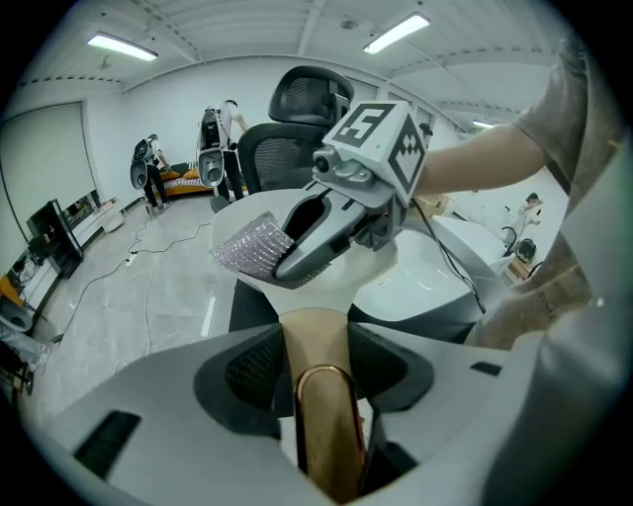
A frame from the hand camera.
Estimate depth: the spot at pixel 198,286. Spell it out.
One hundred ten centimetres
Compute the depth of the spot at pixel 347,243 in camera coordinates. Spell it out.
Thirteen centimetres
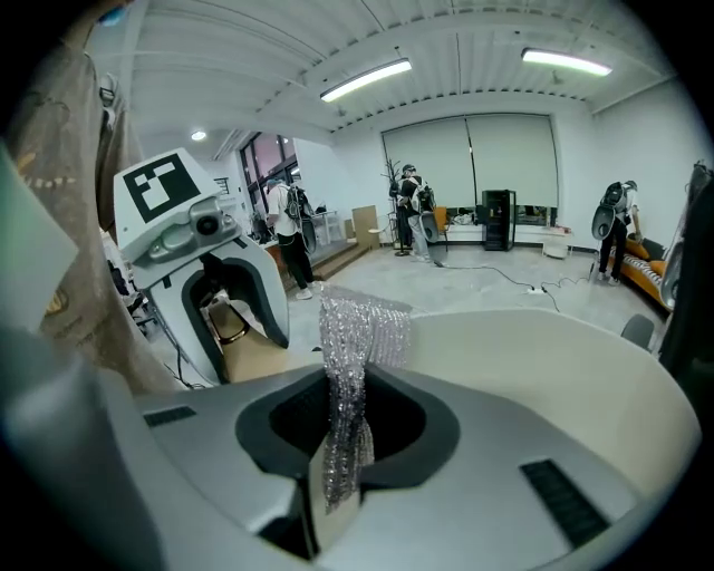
Estimate depth: the spot at pixel 369,219. Spell it out.
Three hundred seventy-three centimetres
Compute the depth of the spot at pixel 480,232 in camera coordinates. Spell it out.
Two hundred seventy-nine centimetres
